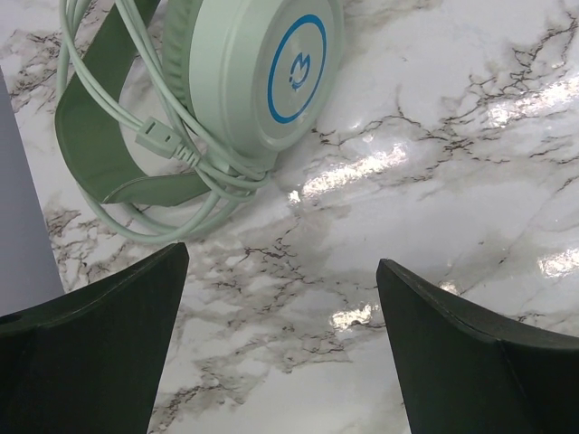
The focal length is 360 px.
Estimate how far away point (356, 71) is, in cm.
21.6
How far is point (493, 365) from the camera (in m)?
0.07
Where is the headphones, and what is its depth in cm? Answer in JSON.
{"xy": [244, 74], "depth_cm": 14.3}
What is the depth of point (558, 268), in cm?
19.1
